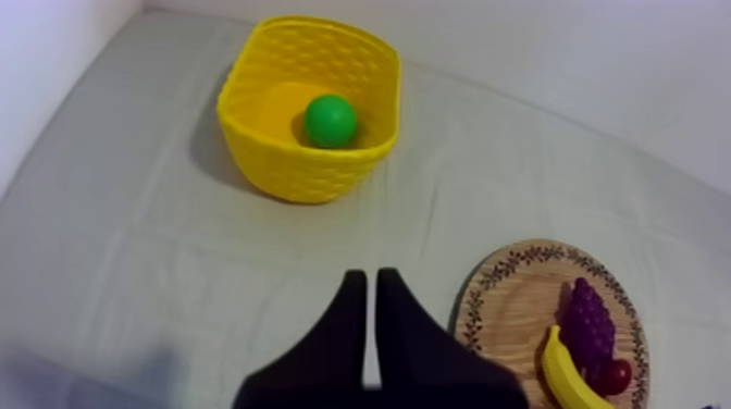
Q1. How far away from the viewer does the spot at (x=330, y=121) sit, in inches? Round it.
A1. 20

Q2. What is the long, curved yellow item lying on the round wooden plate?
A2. A banana

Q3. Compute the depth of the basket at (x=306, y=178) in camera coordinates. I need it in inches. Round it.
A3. 18

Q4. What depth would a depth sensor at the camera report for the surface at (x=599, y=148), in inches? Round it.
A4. 28

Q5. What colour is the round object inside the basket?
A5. The round object in the basket is green.

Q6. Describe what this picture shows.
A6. A black gripper is above a pale surface that holds a basket with a ball-like object in it and a round wooden plate of fruit with a patterned rim.

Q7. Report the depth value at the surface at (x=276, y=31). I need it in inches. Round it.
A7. 20

